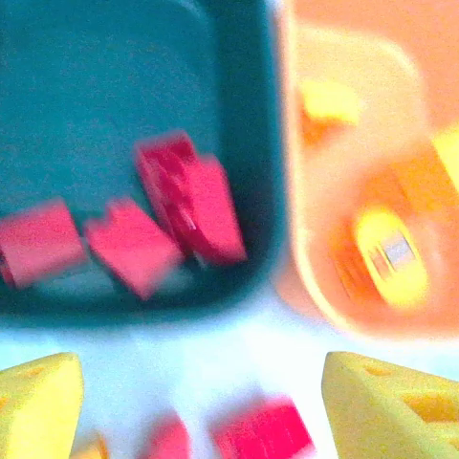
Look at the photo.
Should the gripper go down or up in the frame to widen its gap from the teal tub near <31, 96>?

down

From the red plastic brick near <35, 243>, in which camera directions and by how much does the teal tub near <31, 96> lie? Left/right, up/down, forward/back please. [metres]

left: 0.017 m, up: 0.089 m, forward: 0.031 m

